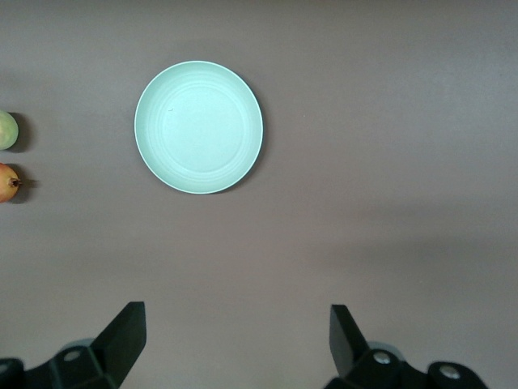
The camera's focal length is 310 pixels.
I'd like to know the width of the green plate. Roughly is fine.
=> About 0.23 metres, judging by the image.
